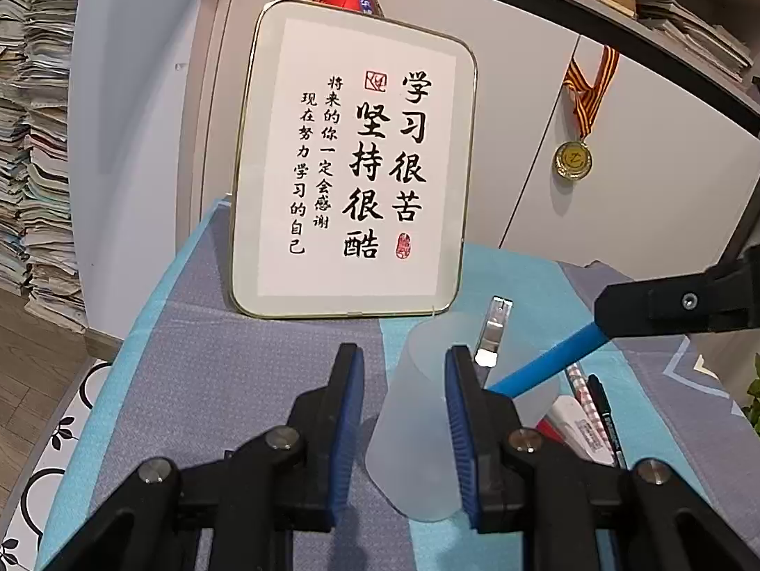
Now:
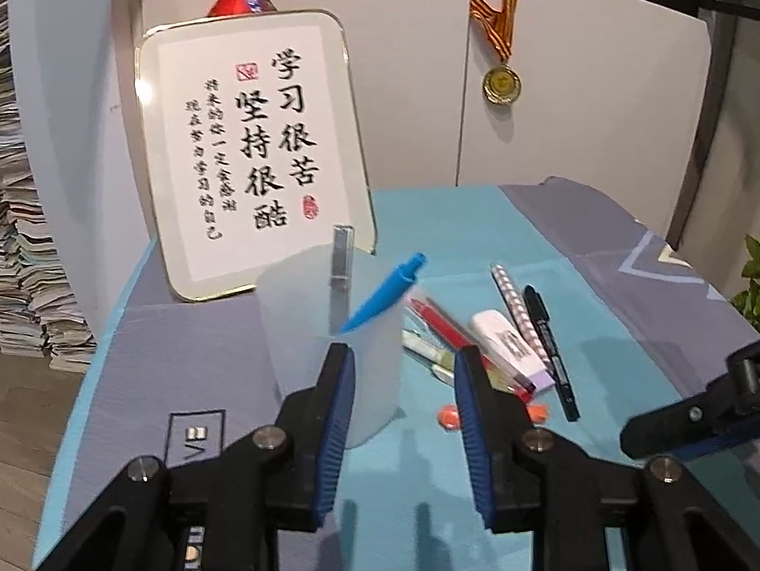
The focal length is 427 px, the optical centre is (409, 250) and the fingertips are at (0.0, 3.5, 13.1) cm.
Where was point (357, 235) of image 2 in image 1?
[441, 287]
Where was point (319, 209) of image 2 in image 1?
[411, 251]
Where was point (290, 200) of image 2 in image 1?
[386, 234]
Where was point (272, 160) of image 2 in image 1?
[379, 185]
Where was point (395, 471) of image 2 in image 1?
[450, 548]
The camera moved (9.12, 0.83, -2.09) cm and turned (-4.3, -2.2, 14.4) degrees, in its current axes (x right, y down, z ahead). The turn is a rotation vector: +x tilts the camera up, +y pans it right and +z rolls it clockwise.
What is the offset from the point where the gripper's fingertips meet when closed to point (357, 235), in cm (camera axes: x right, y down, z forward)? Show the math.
In image 1: (441, 287)
Lens distortion: small
Without the rotation = (441, 287) rotated by (4.3, 2.2, -14.4) degrees = (461, 244)
Parallax in x = 461 − 357 = 104 px
Pixels from centre = 461 − 409 = 52 px
Depth = (focal length × move right − pixels from centre × move ahead) / parallax = (427 × 9.12 − 52 × (-2.09)) / 104 = (3894.24 − (-108.68)) / 104 = 4002.92 / 104 = 38.5 cm
Right of the camera = (x − centre x) × depth / focal length = (357 − 409) × 38.5 / 427 = -4.7 cm
Down from the camera = (y − centre y) × depth / focal length = (235 − 250) × 38.5 / 427 = -1.4 cm
Offset = (right, down, depth) − fingertips = (-4.7, -1.4, 38.5) − (0.0, 3.5, 13.1) = (-4.7, -4.9, 25.4) cm
Between the fingers? no
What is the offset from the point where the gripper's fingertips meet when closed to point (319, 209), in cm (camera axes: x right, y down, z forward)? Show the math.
In image 1: (411, 251)
Lens distortion: small
Without the rotation = (411, 251) rotated by (4.3, 2.2, -14.4) degrees = (423, 217)
Parallax in x = 423 − 319 = 104 px
Pixels from centre = 423 − 409 = 14 px
Depth = (focal length × move right − pixels from centre × move ahead) / parallax = (427 × 9.12 − 14 × (-2.09)) / 104 = (3894.24 − (-29.26)) / 104 = 3923.5 / 104 = 37.7 cm
Right of the camera ≈ -8.1 cm
Down from the camera ≈ -3.6 cm
Offset = (right, down, depth) − fingertips = (-8.1, -3.6, 37.7) − (0.0, 3.5, 13.1) = (-8.1, -7.1, 24.6) cm
Between the fingers? no
